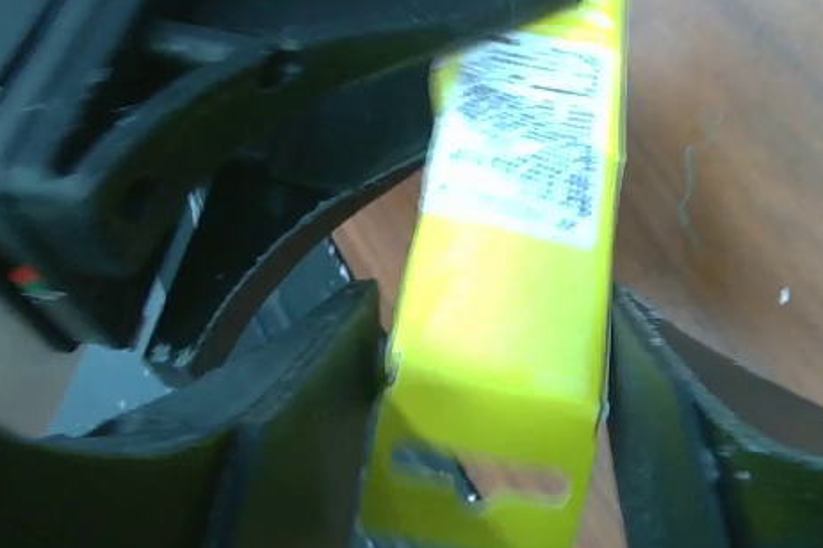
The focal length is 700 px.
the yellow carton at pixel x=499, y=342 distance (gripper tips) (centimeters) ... 3.0
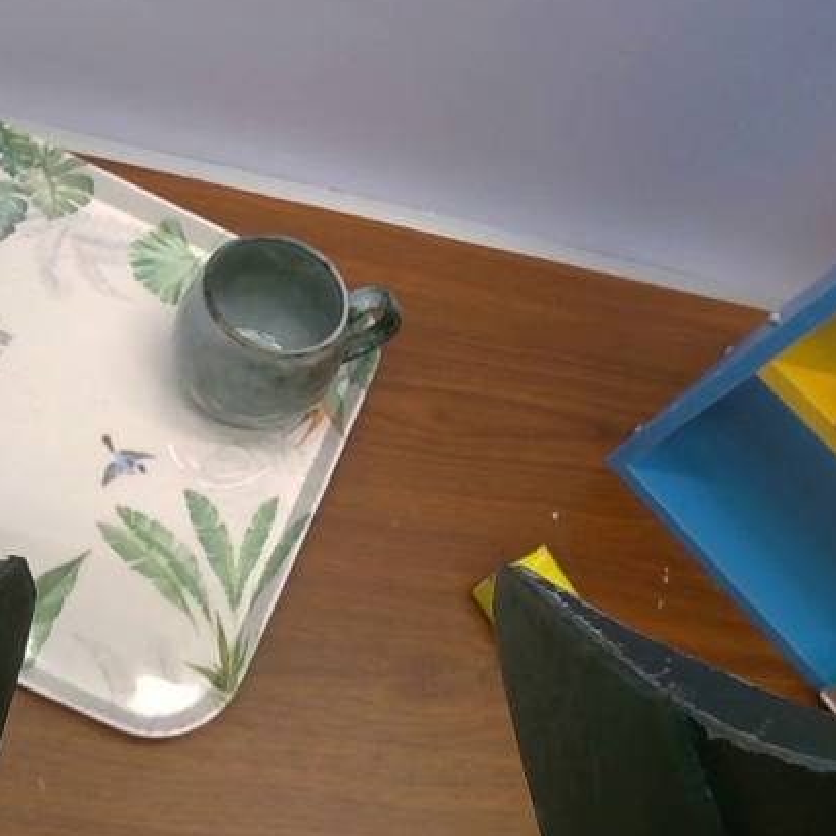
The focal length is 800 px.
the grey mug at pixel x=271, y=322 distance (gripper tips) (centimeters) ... 32.6
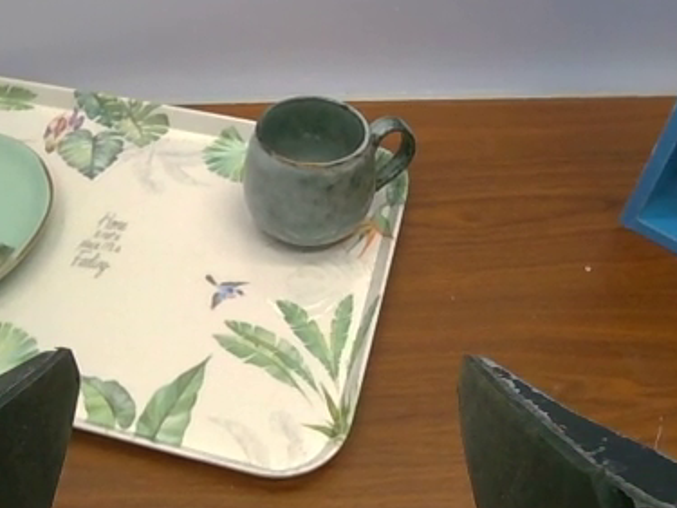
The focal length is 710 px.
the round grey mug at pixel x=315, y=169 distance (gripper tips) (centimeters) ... 32.4
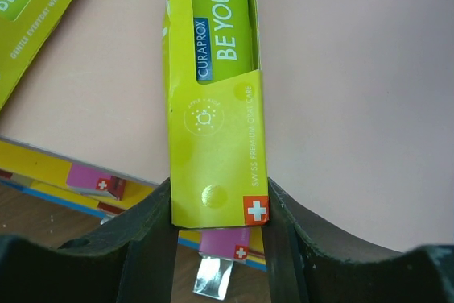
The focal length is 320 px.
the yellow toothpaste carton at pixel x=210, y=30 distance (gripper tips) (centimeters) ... 7.0
